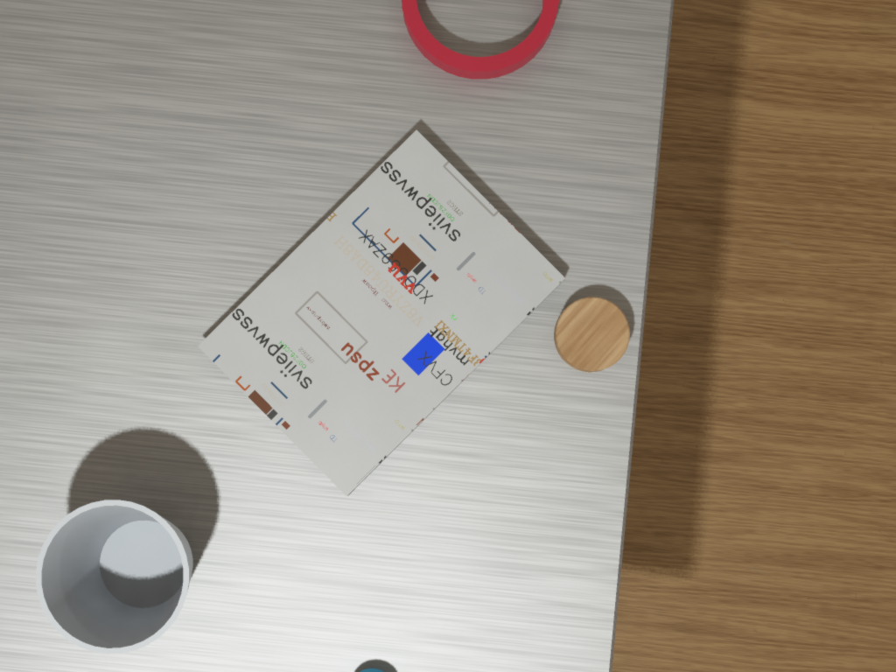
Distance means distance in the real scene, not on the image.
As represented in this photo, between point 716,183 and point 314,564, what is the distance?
80.2 centimetres

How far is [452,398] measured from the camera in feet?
3.683

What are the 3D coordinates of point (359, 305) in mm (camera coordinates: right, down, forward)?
(-52, -18, 1107)

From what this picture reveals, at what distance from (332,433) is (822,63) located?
2.862 feet

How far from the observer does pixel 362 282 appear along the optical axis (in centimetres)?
110.8

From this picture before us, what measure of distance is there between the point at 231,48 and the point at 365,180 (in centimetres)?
11.8

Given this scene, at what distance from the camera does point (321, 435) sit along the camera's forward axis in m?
1.103

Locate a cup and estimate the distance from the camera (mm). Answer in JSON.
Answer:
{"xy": [113, 576], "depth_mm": 1113}

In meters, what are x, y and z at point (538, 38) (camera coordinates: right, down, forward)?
(0.053, -0.175, 1.110)

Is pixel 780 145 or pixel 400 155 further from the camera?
pixel 780 145

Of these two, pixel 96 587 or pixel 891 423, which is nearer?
pixel 96 587

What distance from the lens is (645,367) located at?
178.0 cm

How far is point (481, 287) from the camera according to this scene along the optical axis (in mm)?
1108

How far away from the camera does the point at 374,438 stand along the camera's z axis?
1.103 metres

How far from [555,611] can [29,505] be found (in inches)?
12.52

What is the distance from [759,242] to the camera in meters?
1.787

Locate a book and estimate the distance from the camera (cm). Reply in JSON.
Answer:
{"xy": [381, 312], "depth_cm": 110.7}

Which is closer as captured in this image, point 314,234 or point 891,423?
point 314,234

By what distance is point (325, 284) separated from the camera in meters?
1.108
